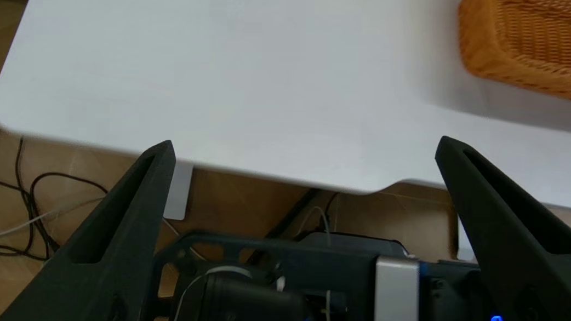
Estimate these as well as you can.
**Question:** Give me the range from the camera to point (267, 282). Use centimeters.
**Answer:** It's roughly 35.8 cm from the lens.

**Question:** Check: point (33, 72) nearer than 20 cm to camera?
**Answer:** no

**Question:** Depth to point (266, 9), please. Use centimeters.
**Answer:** 42.7 cm, roughly.

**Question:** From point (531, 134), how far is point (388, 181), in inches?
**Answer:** About 9.1 in.

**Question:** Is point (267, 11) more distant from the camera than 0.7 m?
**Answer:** no

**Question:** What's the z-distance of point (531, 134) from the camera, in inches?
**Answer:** Roughly 18.7 in.

